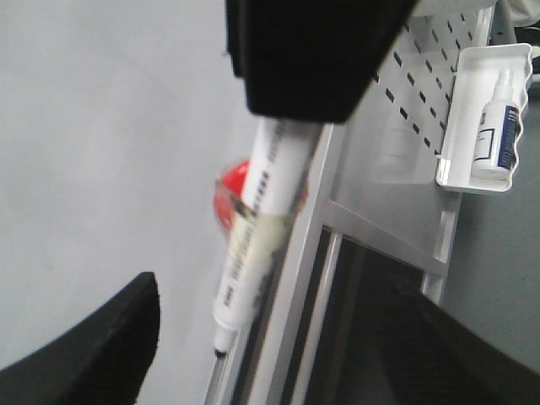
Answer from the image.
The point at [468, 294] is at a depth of 98.0 cm.
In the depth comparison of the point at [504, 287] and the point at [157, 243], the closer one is the point at [157, 243].
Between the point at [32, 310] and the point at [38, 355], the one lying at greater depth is the point at [32, 310].
